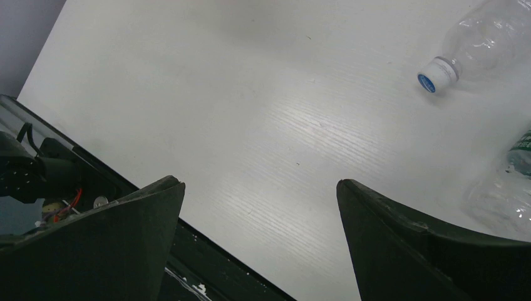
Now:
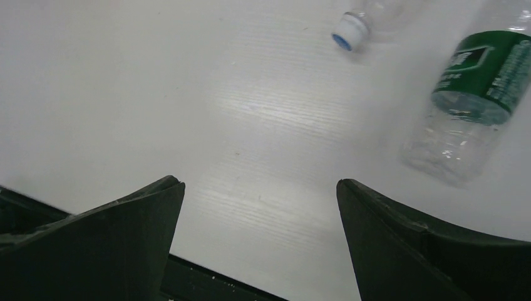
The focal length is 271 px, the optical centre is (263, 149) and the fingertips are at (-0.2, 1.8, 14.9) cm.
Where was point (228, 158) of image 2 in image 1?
[288, 165]
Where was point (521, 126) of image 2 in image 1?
out of view
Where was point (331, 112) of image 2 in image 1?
[398, 146]
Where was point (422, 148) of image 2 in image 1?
[488, 200]
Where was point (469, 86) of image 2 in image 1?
out of view
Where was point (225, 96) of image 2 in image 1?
[297, 108]
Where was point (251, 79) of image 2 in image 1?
[326, 98]
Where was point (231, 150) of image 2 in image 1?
[292, 159]
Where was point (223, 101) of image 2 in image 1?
[295, 112]
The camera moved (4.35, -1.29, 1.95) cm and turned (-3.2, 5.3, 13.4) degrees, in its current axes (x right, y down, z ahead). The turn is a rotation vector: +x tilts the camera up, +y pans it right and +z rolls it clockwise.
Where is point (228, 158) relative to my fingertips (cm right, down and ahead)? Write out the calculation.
Same point in image 1: (288, 165)
Lens distortion: small
With the camera's turn undone = (288, 165) rotated by (3.2, -5.3, -13.4) degrees = (264, 147)
Disparity in x = 264 - 228 = 36 px
Pixels from centre = 264 - 263 = 1 px
Depth = (focal length × move right - pixels from centre × move ahead) / disparity = (271 × 4.35 - 1 × 1.95) / 36 = (1178.85 - 1.95) / 36 = 1176.9 / 36 = 32.7 cm
Right of the camera = (x - centre x) × depth / focal length = (228 - 263) × 32.7 / 271 = -4.2 cm
Down from the camera = (y - centre y) × depth / focal length = (158 - 149) × 32.7 / 271 = 1.1 cm
From the fingertips = (right, down, depth) - fingertips = (-4.2, 1.1, 32.7) - (-0.2, 1.8, 14.9) = (-4.0, -0.7, 17.8) cm
Between the fingers? no
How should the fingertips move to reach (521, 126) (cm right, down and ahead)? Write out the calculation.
Same point in image 1: out of view, so can't triangulate
Depth ≈ 25.2 cm
Right of the camera ≈ 24.3 cm
Down from the camera ≈ -2.2 cm
From the fingertips = (right, down, depth) - fingertips = (24.3, -2.2, 25.2) - (-0.2, 1.8, 14.9) = (24.5, -4.0, 10.3) cm
Between the fingers? no
